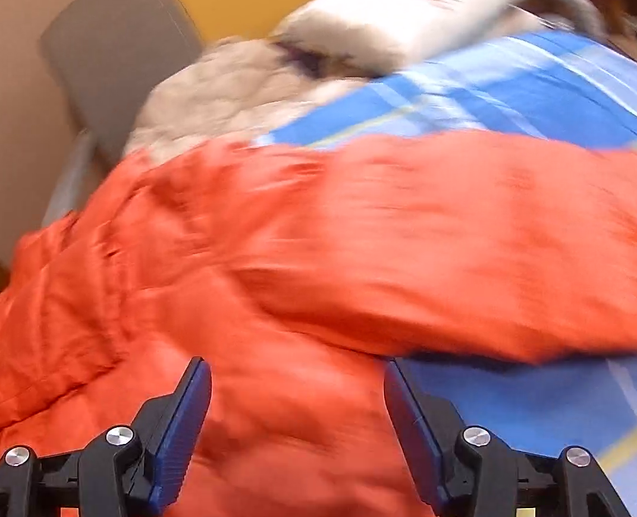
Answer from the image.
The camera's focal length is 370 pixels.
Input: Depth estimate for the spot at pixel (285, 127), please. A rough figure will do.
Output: About 38 centimetres from the camera.
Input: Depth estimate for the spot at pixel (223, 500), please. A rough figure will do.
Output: About 13 centimetres from the camera.
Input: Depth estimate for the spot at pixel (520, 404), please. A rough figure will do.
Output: About 15 centimetres from the camera.
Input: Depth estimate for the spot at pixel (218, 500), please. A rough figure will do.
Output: About 13 centimetres from the camera.
